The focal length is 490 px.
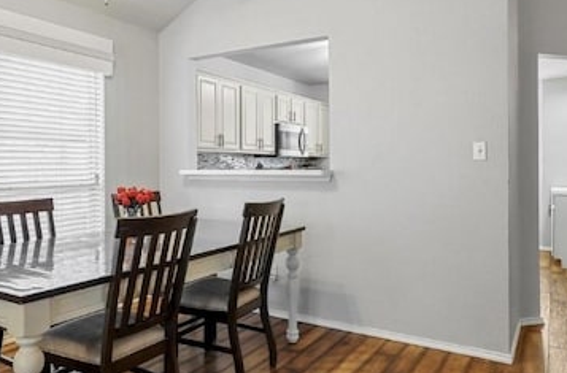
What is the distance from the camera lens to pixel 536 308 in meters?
3.65

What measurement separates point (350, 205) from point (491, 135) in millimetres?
998

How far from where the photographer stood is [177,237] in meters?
1.98

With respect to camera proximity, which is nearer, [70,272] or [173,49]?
[70,272]

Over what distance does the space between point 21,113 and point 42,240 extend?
3.40 ft

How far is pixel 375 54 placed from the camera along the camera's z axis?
327cm

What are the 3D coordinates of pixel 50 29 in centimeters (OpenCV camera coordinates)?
(-161, -109, 326)

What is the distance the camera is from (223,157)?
534 cm

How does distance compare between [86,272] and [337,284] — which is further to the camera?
[337,284]

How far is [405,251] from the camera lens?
3.24m

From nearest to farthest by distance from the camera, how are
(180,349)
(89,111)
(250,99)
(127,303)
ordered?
(127,303) < (180,349) < (89,111) < (250,99)

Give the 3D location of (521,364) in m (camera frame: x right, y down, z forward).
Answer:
(1.34, 1.00, 2.94)

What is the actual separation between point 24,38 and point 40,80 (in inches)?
12.6

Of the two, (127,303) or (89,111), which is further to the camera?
(89,111)

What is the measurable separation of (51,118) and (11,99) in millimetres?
319

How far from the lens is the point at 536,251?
12.0ft

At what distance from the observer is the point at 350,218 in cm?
343

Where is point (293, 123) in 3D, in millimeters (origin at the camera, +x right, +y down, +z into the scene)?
(112, -838, 6400)

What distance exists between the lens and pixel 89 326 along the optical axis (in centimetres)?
205

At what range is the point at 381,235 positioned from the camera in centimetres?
332

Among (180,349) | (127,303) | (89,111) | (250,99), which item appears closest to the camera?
(127,303)

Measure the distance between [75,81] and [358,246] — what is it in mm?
2401

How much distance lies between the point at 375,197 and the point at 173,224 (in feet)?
5.73
